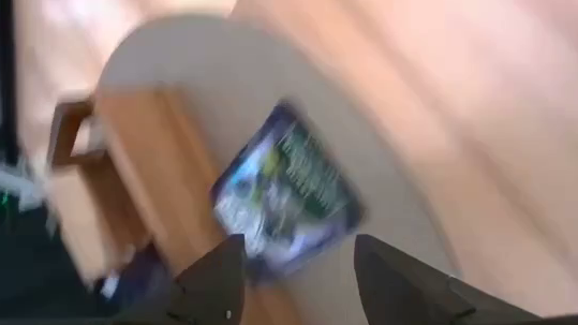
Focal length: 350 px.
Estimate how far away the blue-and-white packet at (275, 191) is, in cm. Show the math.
Real span ≈ 6.2 cm
Edges: (245, 145), (315, 253)
Apparent span = √((315 − 245)² + (253 − 145)²) = 129 px
Depth = focal length × real span ÷ apparent span = 350 × 6.2 ÷ 129 = 16.8 cm
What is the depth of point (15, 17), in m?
0.40
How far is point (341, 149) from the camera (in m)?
0.14
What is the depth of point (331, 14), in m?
0.13
